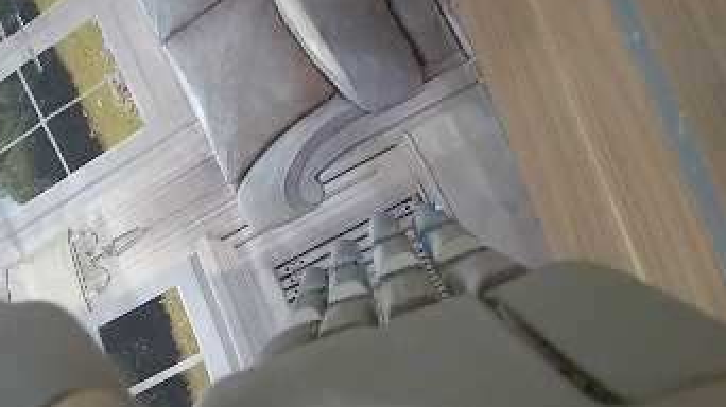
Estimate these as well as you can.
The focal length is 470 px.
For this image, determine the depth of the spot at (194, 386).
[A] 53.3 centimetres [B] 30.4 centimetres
[A] 53.3 centimetres
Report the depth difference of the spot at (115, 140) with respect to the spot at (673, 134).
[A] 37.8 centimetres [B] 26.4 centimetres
[B] 26.4 centimetres
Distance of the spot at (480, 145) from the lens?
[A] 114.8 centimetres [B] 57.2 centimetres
[B] 57.2 centimetres
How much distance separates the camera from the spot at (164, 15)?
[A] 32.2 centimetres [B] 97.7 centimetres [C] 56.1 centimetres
[C] 56.1 centimetres
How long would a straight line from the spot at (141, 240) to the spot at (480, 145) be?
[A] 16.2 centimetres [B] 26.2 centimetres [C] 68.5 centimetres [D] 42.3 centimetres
[D] 42.3 centimetres
